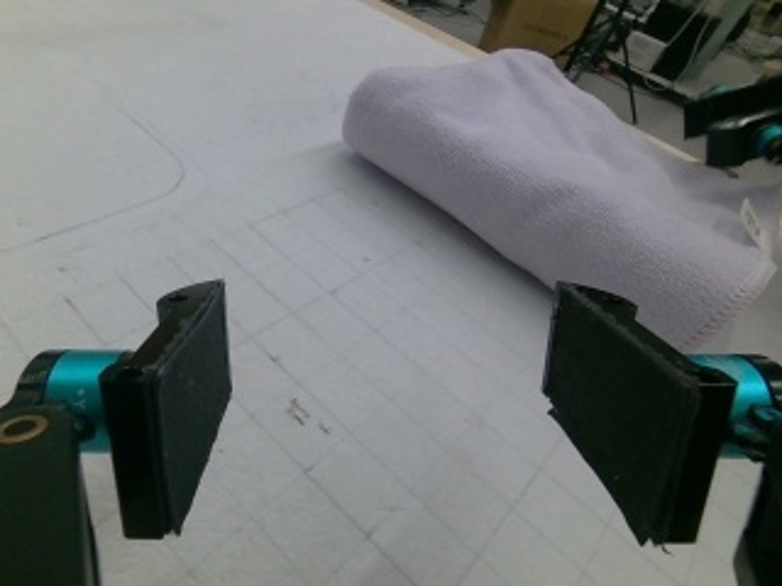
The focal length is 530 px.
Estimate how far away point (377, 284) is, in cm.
21.6
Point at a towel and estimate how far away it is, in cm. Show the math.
Location: (604, 213)
Opposite edges: (372, 74), (758, 289)
Apparent size = sqrt((758 - 372)^2 + (289 - 74)^2) = 442 px
Actual size ≈ 18.0 cm
Distance from the camera = focal length * actual size / apparent size = 530 * 18.0 / 442 = 21.6 cm
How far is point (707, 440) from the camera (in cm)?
6.6
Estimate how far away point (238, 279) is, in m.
0.199
